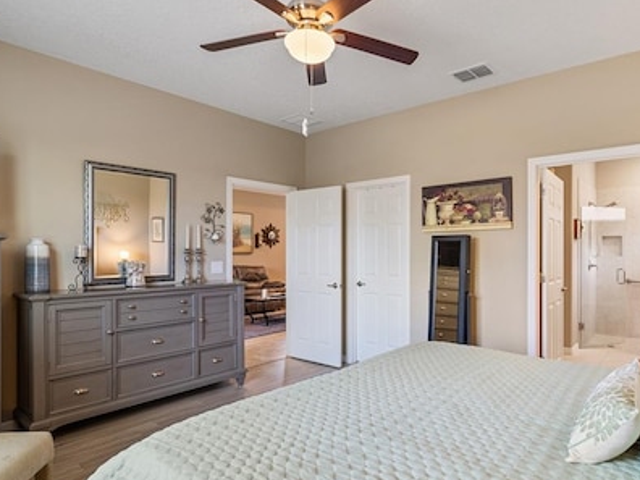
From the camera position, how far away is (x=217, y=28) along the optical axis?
2879 millimetres

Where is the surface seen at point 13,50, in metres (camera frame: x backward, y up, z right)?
(-3.40, 1.36, -2.14)

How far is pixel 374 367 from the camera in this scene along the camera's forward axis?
2.06m

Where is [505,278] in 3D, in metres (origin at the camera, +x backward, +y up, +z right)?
(-3.41, -0.36, 1.72)

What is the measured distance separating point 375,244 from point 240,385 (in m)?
2.00

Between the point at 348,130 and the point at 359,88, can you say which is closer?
the point at 359,88

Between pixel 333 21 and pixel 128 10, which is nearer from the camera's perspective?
pixel 333 21

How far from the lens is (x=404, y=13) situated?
2.52 meters

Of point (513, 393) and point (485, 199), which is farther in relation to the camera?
point (485, 199)

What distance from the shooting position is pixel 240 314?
13.4 feet

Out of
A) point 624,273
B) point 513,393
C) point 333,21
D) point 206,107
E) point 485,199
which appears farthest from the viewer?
point 624,273

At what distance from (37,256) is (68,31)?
1.57 m

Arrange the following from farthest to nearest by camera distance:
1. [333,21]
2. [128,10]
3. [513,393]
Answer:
[128,10] → [333,21] → [513,393]

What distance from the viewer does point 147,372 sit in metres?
3.54

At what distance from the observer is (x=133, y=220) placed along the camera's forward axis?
3.93 m

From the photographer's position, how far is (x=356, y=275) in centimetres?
464

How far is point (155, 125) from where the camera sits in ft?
13.4

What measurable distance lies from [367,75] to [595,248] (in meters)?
4.48

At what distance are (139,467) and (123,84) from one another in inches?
137

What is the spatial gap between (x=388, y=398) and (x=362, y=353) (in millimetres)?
2991

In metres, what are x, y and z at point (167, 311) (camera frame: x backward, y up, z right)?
(-3.67, -0.62, -1.24)

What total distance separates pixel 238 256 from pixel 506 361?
7122 mm

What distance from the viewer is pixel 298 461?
3.87ft
